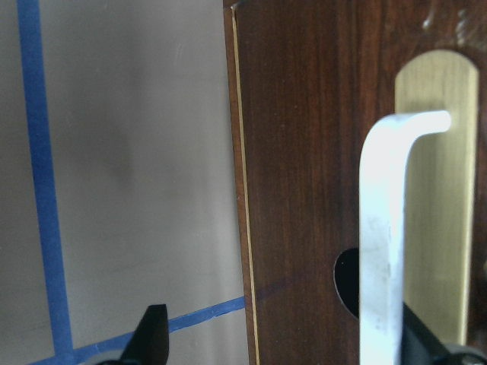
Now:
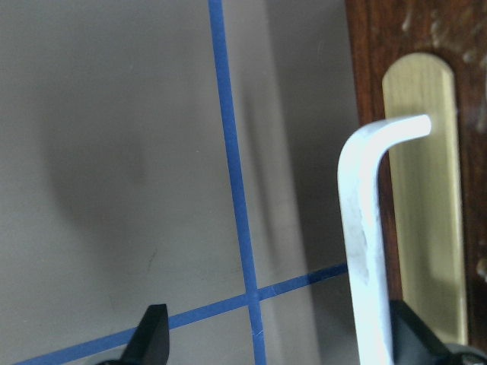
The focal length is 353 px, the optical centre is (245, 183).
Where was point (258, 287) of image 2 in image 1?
[74, 346]
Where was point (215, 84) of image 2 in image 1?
[20, 75]
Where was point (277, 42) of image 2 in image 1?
[119, 35]
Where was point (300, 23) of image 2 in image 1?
[154, 17]
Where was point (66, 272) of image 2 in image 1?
out of view
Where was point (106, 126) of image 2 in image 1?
out of view
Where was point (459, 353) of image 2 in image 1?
on the gripper
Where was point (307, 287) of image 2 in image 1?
hidden
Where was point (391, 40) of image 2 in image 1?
moved
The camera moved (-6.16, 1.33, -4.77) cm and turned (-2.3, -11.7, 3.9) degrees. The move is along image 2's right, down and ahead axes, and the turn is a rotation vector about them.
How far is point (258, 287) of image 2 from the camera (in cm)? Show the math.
Match in image 1: (74, 346)
Lens distortion: small
Corrected for the turn = (74, 346) rotated by (2.3, 11.7, -3.9) degrees = (168, 327)
Parallax in x = 168 − 258 = -90 px
Pixels from centre = 168 − 245 = -77 px
Depth = (focal length × move right − pixels from centre × move ahead) ÷ parallax = (353 × (-6.16) − (-77) × (-4.77)) ÷ (-90) = (-2174.48 − 367.29) ÷ (-90) = -2541.77 ÷ (-90) = 28.2 cm
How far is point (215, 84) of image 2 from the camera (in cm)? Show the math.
Match in image 1: (20, 75)
Lens distortion: small
Corrected for the turn = (20, 75) rotated by (2.3, 11.7, -3.9) degrees = (103, 83)
Parallax in x = 103 − 215 = -112 px
Pixels from centre = 103 − 245 = -142 px
Depth = (focal length × move right − pixels from centre × move ahead) ÷ parallax = (353 × (-6.16) − (-142) × (-4.77)) ÷ (-112) = (-2174.48 − 677.34) ÷ (-112) = -2851.82 ÷ (-112) = 25.5 cm
